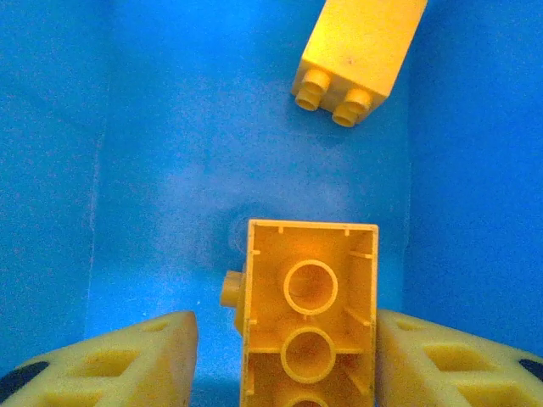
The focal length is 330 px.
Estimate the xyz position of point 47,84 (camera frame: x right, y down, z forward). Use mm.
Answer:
(-69, -36, 100)

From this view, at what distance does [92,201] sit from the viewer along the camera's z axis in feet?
0.421

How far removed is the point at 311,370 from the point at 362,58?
0.095 meters

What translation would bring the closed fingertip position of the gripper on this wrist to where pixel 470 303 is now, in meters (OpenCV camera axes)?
(0.056, -0.006, 0.003)

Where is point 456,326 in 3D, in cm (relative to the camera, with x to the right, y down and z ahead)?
(5.6, 3.8, 10.2)

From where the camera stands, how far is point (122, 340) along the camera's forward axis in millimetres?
72

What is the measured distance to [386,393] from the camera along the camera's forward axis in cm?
7.7

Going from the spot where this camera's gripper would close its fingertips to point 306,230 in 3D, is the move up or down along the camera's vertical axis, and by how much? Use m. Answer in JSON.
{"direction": "up", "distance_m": 0.028}

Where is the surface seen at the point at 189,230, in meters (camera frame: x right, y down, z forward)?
(-0.034, 0.010, 0.133)

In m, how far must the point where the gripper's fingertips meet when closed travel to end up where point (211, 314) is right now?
0.048

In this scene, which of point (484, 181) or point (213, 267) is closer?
point (484, 181)

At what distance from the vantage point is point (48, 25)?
0.099 meters

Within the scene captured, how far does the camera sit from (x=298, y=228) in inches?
3.36

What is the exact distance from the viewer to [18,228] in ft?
0.300

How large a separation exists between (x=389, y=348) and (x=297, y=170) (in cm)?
7.9

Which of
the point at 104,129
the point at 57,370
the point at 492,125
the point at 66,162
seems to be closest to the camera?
the point at 57,370

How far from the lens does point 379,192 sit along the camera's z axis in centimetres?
13.9

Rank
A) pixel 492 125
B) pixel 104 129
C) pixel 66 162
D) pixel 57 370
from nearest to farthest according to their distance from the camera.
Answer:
pixel 57 370
pixel 492 125
pixel 66 162
pixel 104 129

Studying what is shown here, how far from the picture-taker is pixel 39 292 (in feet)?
0.332

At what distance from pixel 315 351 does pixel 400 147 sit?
0.303 ft

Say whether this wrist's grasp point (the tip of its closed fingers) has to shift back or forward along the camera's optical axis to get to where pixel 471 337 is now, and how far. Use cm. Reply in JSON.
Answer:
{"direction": "back", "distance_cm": 2.2}

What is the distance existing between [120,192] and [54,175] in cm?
2.7

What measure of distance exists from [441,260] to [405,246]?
0.084 ft

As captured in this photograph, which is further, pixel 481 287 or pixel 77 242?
pixel 77 242

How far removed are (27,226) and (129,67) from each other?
0.074 meters

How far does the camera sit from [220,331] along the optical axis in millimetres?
131

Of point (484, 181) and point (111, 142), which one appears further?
point (111, 142)
